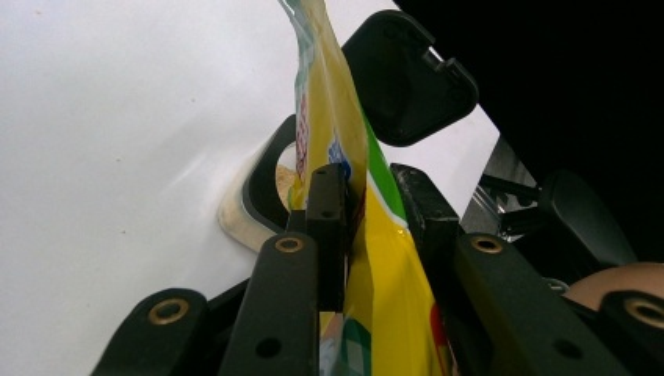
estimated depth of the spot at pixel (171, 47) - 26cm
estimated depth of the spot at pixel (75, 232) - 20cm
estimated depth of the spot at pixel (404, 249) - 7cm
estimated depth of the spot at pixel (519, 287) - 6cm
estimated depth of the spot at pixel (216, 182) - 25cm
